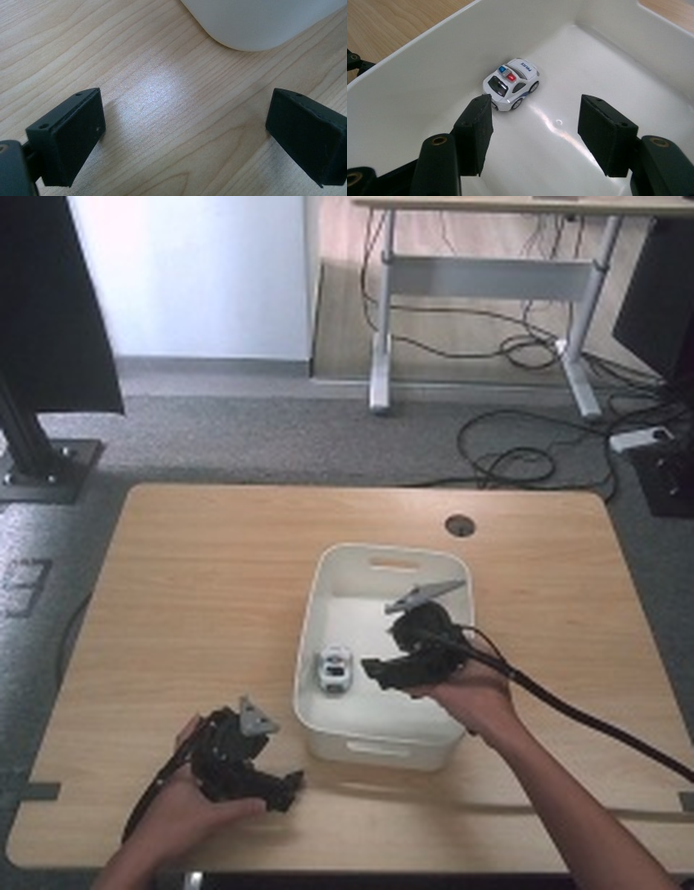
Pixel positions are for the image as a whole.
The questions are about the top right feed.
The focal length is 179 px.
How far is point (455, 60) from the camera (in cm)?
16.0
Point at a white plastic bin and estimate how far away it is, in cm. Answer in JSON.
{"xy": [429, 69], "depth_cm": 14.8}
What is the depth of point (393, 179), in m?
0.061
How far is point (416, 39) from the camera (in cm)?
12.7
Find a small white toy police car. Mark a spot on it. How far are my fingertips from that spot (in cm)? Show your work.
Where the fingertips would meet: pixel (534, 108), depth ~ 11.2 cm
Small white toy police car: pixel (512, 83), depth ~ 17.6 cm
Forward = object depth - fingertip depth = 17.6 - 11.2 = 6.4 cm
Right of the fingertips ~ -1.6 cm
Down from the fingertips ~ -2.0 cm
Total distance = sqrt(forward**2 + right**2 + down**2) = sqrt(6.4**2 + (-1.6)**2 + (-2.0)**2) = 6.9 cm
